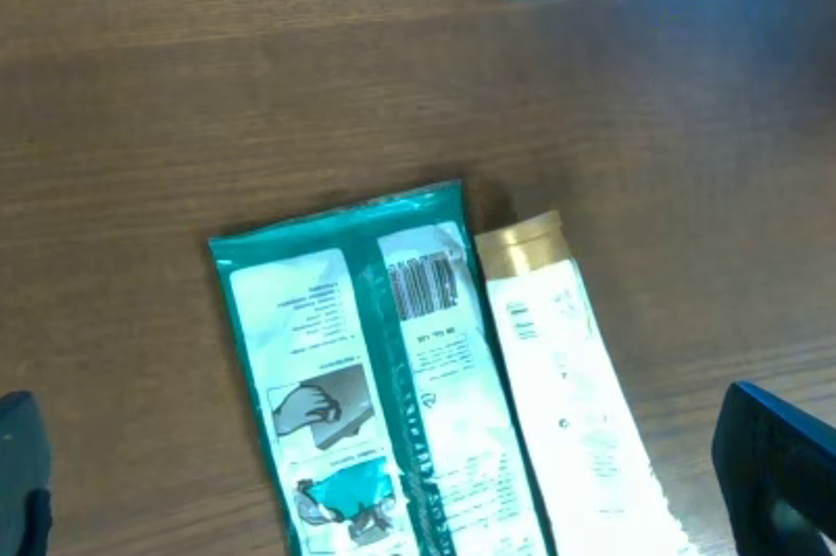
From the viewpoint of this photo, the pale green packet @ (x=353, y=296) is 362 millimetres away.
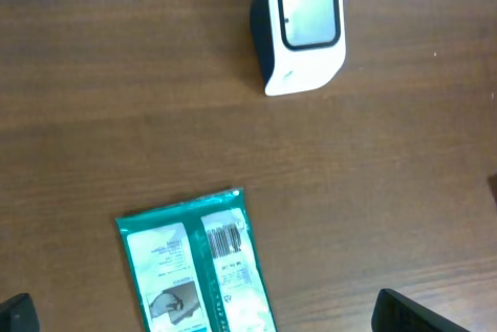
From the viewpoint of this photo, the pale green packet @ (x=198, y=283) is 355 millimetres away.
